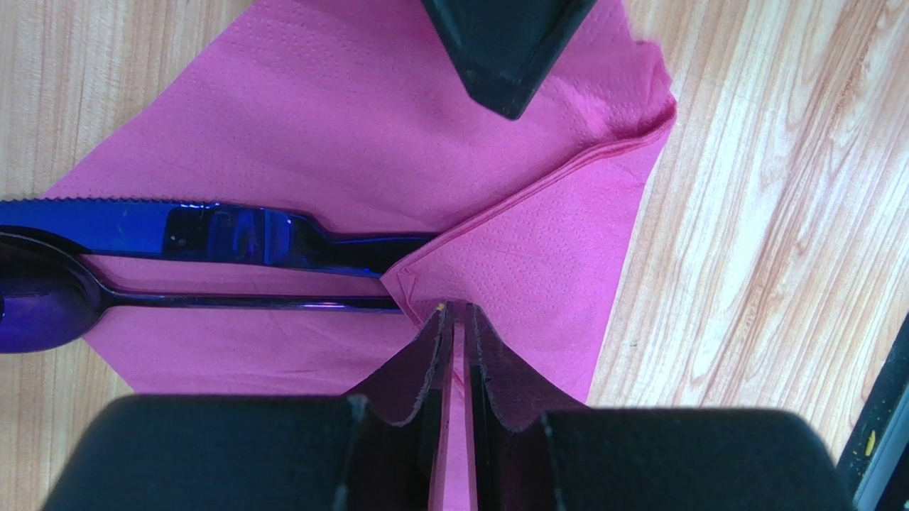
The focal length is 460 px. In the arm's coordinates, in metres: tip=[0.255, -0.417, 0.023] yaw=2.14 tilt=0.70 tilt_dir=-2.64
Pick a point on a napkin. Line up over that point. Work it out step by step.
Napkin: at (533, 255)
Going straight down, the gripper lands at: (457, 310)
Error right in the picture ≈ 0.025 m
Error up in the picture ≈ 0.019 m
Picture right, in the arm's axes = (cos(yaw), sin(yaw)) = (cos(2.14), sin(2.14)) = (-0.539, 0.842)
Picture up, in the arm's axes = (-sin(yaw), cos(yaw)) = (-0.842, -0.539)
Move = error right * picture right + error up * picture up = 0.025 * (-0.539, 0.842) + 0.019 * (-0.842, -0.539) = (-0.029, 0.011) m
Target = tip + move = (0.255, -0.417) + (-0.029, 0.011) = (0.226, -0.406) m
Length of the move = sqrt((-0.029)^2 + 0.011^2) = 0.031 m
Lined up before the move (within 0.02 m)? 0.031 >= 0.02, so no
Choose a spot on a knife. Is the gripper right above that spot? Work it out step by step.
Knife: at (213, 230)
Going straight down, the gripper lands at: (457, 310)
Error right in the picture ≈ -0.077 m
Error up in the picture ≈ 0.029 m
Picture right, in the arm's axes = (cos(yaw), sin(yaw)) = (cos(2.14), sin(2.14)) = (-0.539, 0.842)
Picture up, in the arm's axes = (-sin(yaw), cos(yaw)) = (-0.842, -0.539)
Move = error right * picture right + error up * picture up = -0.077 * (-0.539, 0.842) + 0.029 * (-0.842, -0.539) = (0.017, -0.080) m
Target = tip + move = (0.255, -0.417) + (0.017, -0.080) = (0.272, -0.497) m
Length of the move = sqrt(0.017^2 + (-0.080)^2) = 0.082 m
Lined up (within 0.02 m)? 0.082 >= 0.02, so no
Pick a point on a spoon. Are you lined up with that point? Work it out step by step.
Spoon: at (43, 311)
Going straight down, the gripper lands at: (457, 310)
Error right in the picture ≈ -0.127 m
Error up in the picture ≈ 0.004 m
Picture right, in the arm's axes = (cos(yaw), sin(yaw)) = (cos(2.14), sin(2.14)) = (-0.539, 0.842)
Picture up, in the arm's axes = (-sin(yaw), cos(yaw)) = (-0.842, -0.539)
Move = error right * picture right + error up * picture up = -0.127 * (-0.539, 0.842) + 0.004 * (-0.842, -0.539) = (0.065, -0.109) m
Target = tip + move = (0.255, -0.417) + (0.065, -0.109) = (0.320, -0.526) m
Length of the move = sqrt(0.065^2 + (-0.109)^2) = 0.127 m
Lined up (within 0.02 m)? 0.127 >= 0.02, so no
